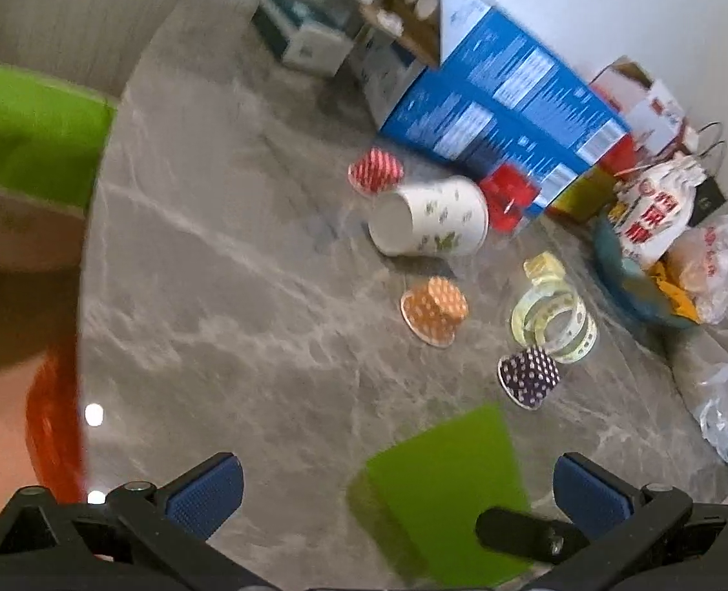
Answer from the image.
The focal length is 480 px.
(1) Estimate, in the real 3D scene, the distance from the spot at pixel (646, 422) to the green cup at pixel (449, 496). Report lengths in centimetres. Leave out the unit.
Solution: 38.3
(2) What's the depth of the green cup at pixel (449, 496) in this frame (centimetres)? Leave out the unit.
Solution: 19.6
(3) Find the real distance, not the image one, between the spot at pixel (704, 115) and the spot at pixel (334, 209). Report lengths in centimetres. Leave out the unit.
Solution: 105.4
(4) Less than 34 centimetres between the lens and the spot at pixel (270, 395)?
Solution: Yes.
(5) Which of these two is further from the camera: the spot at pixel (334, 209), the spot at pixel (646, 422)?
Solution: spot at pixel (646, 422)
